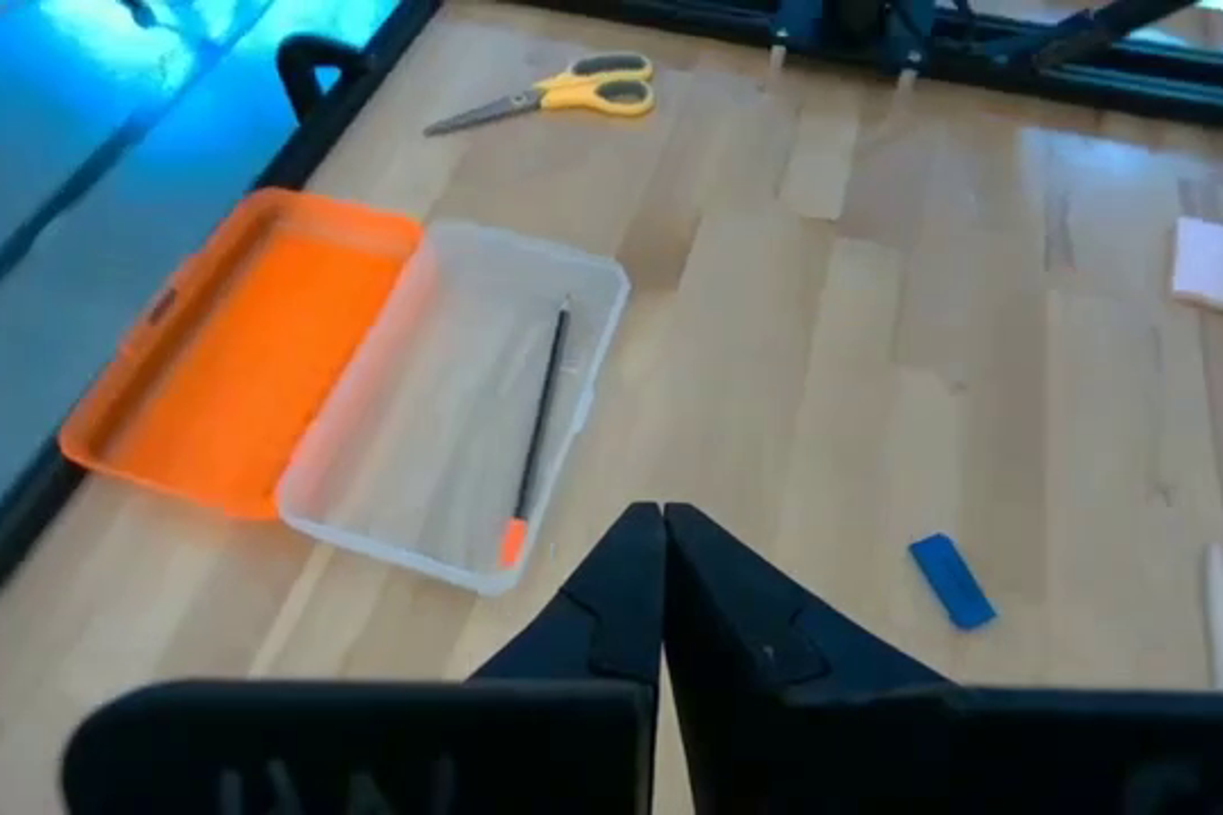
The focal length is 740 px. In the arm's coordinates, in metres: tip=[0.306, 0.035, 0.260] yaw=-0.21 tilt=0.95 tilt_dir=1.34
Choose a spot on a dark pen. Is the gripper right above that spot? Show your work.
Dark pen: at (540, 431)
Going straight down, the gripper lands at: (600, 793)
Offset right in the image ≈ -0.035 m
Offset up in the image ≈ 0.187 m
Image right, in the arm's axes = (cos(yaw), sin(yaw)) = (cos(-0.21), sin(-0.21)) = (0.978, -0.208)
Image up, in the arm's axes = (-sin(yaw), cos(yaw)) = (0.208, 0.978)
Move = offset right × image right + offset up × image up = -0.035 × (0.978, -0.208) + 0.187 × (0.208, 0.978) = (0.005, 0.190) m
Target = tip + move = (0.306, 0.035) + (0.005, 0.190) = (0.311, 0.225) m
Length of the move = √(0.005² + 0.190²) = 0.190 m
Lined up (within 0.02 m)? 0.190 ≥ 0.02, so no
